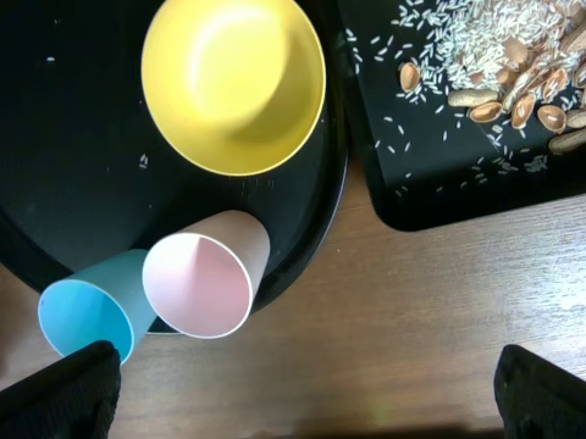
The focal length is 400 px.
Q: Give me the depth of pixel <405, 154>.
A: The depth is 28.8 cm.
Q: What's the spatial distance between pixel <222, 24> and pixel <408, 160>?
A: Around 16.3 cm.
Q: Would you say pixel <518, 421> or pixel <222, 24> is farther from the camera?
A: Probably pixel <222, 24>.
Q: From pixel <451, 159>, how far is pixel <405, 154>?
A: Around 3.2 cm.
